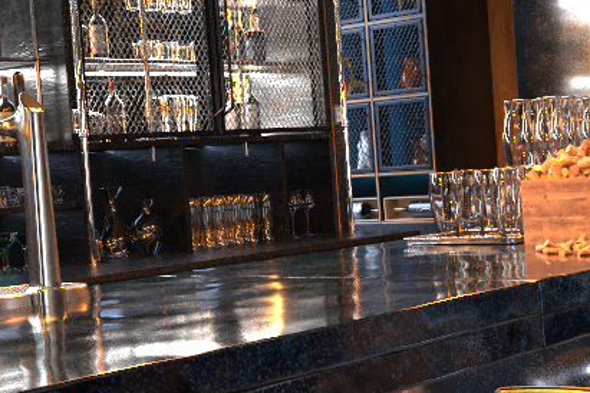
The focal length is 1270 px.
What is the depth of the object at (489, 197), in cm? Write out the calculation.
Opposite edges: (486, 169), (488, 234)
Physical span ≈ 19.6 cm
Apparent span = √((488 - 486)² + (234 - 169)²) = 65 px
Distance = focal length × physical span / apparent span = 1270 × 19.6 / 65 = 383.0 cm
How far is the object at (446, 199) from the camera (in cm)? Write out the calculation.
Opposite edges: (446, 171), (449, 236)
Physical span ≈ 19.6 cm
Apparent span = √((449 - 446)² + (236 - 171)²) = 65 px
Distance = focal length × physical span / apparent span = 1270 × 19.6 / 65 = 383.0 cm
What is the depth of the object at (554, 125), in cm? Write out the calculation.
Opposite edges: (540, 97), (540, 163)
Physical span ≈ 20.5 cm
Apparent span = 163 - 97 = 66 px
Distance = focal length × physical span / apparent span = 1270 × 20.5 / 66 = 394.5 cm
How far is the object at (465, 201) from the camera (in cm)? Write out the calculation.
Opposite edges: (465, 169), (468, 233)
Physical span ≈ 19.8 cm
Apparent span = √((468 - 465)² + (233 - 169)²) = 64 px
Distance = focal length × physical span / apparent span = 1270 × 19.8 / 64 = 392.9 cm
